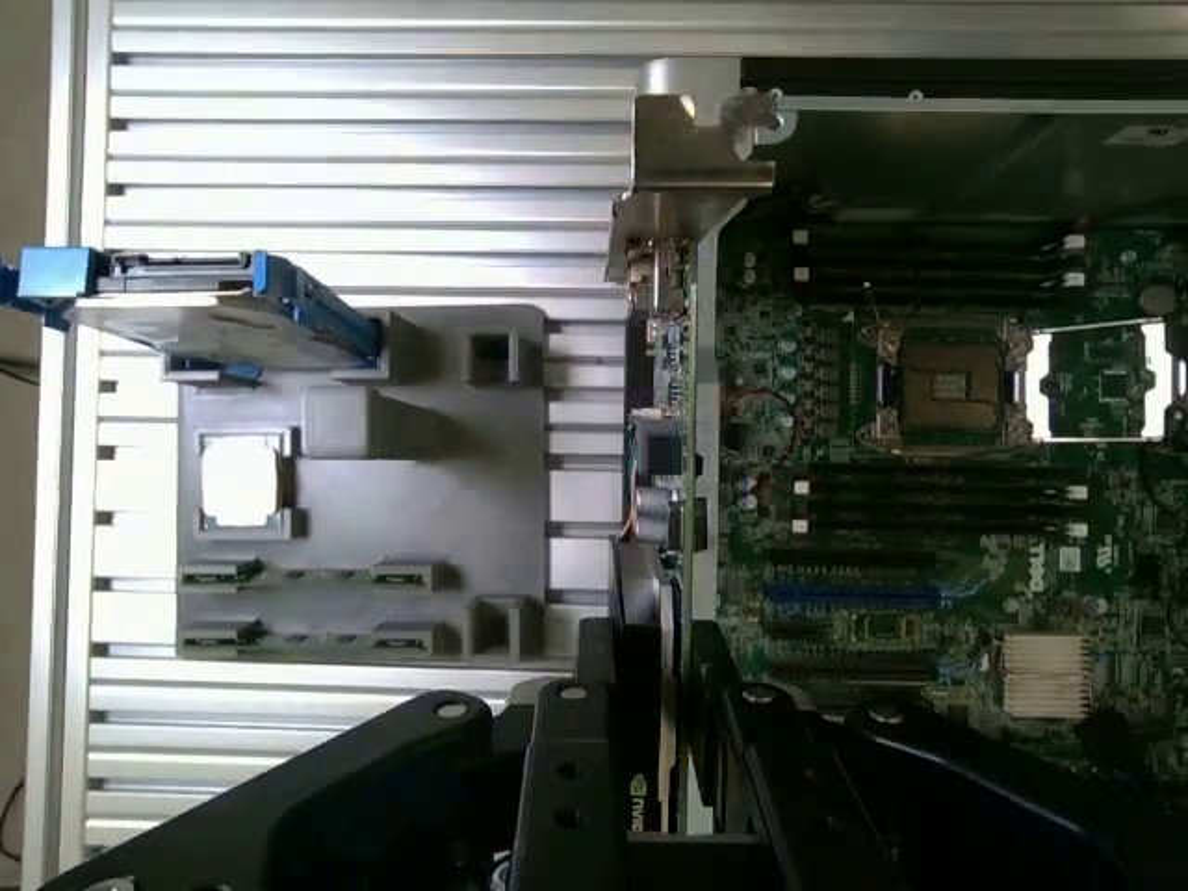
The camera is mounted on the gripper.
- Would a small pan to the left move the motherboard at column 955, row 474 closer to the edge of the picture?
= yes
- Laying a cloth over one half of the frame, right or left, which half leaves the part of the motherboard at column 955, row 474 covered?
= right
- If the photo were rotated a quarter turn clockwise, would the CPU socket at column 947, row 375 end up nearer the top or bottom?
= bottom
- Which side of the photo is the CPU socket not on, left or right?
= left
